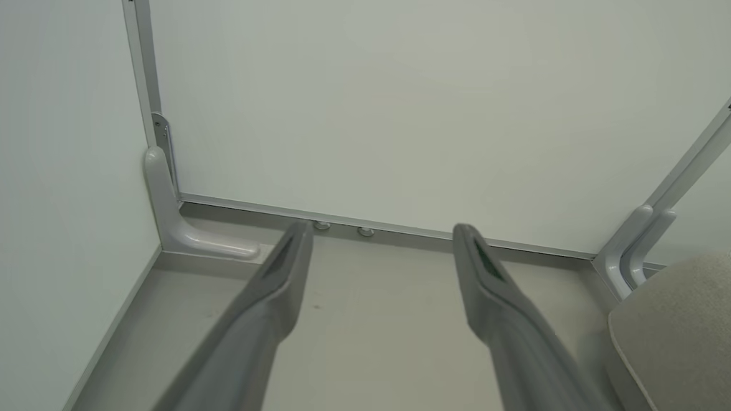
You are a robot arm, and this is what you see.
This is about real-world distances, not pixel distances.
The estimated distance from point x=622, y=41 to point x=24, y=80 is 72.3 cm.
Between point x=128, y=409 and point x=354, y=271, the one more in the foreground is point x=128, y=409.
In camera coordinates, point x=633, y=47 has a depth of 52.9 cm.
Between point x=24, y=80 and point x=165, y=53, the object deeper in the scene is point x=165, y=53.
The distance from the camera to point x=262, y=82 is 54.9 cm.
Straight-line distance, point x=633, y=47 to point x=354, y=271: 61.4 cm.
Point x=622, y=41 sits 52.3 cm from the camera.
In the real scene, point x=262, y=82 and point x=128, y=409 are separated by 49.9 cm, point to point.
